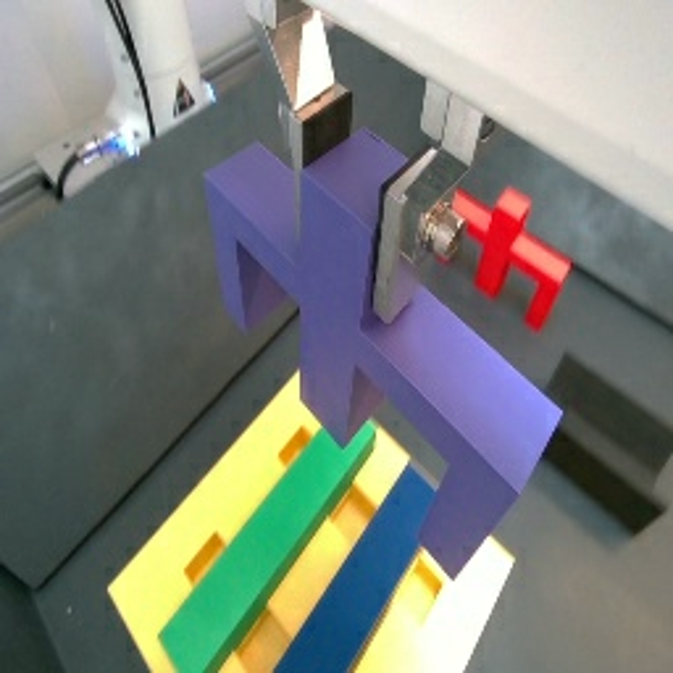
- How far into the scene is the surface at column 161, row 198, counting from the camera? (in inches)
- 16.7 in
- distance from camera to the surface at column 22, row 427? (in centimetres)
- 35.8 cm
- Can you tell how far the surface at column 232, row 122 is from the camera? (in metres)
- 0.469 m
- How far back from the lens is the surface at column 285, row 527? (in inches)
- 12.4 in
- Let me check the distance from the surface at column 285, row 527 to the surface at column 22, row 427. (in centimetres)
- 24.5 cm
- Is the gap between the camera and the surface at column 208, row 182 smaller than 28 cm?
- Yep
